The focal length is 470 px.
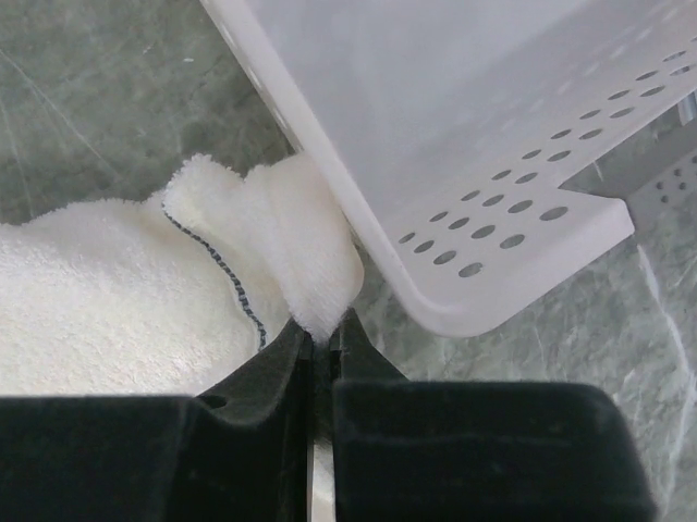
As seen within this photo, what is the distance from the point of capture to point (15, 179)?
162 millimetres

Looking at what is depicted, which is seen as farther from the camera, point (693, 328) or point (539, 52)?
point (693, 328)

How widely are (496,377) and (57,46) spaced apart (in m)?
0.222

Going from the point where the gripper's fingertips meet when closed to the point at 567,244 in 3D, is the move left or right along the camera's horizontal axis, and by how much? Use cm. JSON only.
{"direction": "right", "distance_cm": 6.2}

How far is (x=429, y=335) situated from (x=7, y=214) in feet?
0.558

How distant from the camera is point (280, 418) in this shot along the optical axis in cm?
6.2

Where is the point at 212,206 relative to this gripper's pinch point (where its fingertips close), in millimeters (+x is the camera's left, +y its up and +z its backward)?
(41, 37, -12)

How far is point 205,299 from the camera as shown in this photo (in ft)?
0.575

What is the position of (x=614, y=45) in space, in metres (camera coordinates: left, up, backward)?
(-0.116, 0.094, -0.203)

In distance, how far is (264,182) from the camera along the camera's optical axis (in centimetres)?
15.3

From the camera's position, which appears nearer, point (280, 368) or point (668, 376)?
point (280, 368)

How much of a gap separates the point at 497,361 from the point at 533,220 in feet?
0.347

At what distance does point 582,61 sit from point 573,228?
118 millimetres

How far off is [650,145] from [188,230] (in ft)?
0.691

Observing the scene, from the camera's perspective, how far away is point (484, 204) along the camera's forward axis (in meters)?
0.163

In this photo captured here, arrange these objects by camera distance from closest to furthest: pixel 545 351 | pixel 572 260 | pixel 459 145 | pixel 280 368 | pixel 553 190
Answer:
pixel 280 368 < pixel 572 260 < pixel 553 190 < pixel 459 145 < pixel 545 351

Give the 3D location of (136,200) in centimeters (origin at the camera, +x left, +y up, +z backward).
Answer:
(7.8, 2.2, -17.3)

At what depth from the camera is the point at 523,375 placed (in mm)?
228

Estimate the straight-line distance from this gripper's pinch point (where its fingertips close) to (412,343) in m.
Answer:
0.072

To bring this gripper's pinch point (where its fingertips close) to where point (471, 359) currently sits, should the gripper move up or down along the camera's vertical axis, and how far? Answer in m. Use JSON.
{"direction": "down", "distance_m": 0.028}

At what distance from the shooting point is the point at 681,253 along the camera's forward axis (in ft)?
0.778

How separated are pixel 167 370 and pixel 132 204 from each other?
0.064 meters

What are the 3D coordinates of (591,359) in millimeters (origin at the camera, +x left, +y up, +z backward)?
(-122, -49, -236)

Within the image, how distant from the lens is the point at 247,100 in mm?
175

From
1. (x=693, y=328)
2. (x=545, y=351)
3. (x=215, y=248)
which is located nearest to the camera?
(x=215, y=248)

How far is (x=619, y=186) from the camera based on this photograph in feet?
0.418
